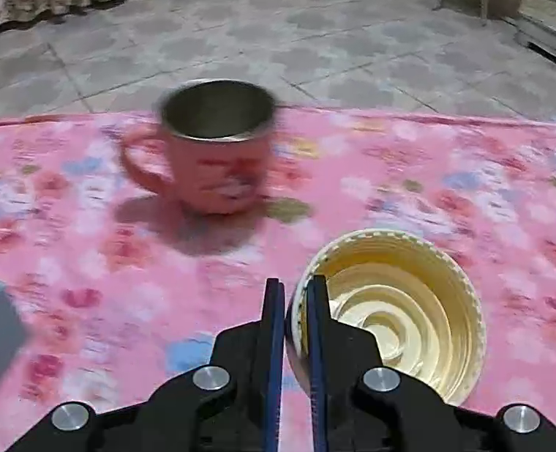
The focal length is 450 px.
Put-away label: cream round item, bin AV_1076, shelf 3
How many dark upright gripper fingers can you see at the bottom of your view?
I can see two dark gripper fingers.
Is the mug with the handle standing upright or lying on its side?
The mug is standing upright.
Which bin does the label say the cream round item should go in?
Bin AV_1076
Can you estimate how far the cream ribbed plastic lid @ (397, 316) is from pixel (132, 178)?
21.1cm
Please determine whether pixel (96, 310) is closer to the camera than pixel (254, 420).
No
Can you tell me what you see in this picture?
I see a reddish-pink mug and a round cream-coloured object with a ridged inside on a pink floral cloth, with my dark gripper in front and grey tiles behind.
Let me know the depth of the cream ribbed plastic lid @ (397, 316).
13.4cm
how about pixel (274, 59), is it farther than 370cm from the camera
No
